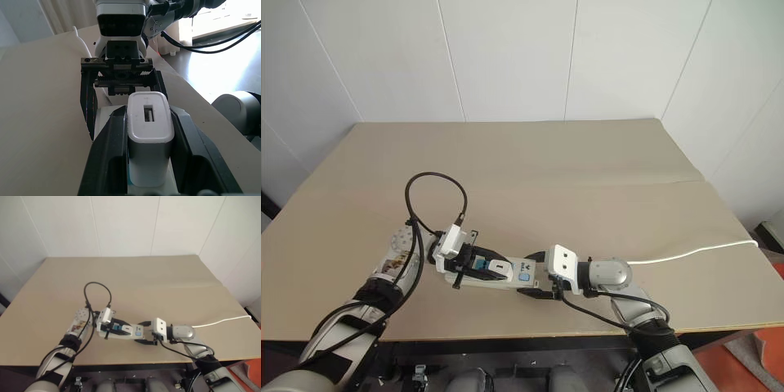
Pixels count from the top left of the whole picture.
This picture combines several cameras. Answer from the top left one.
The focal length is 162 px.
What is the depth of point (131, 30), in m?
0.151
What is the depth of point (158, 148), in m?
0.072
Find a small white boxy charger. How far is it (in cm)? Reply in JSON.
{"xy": [147, 139], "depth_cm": 7.0}
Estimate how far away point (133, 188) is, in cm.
9.5
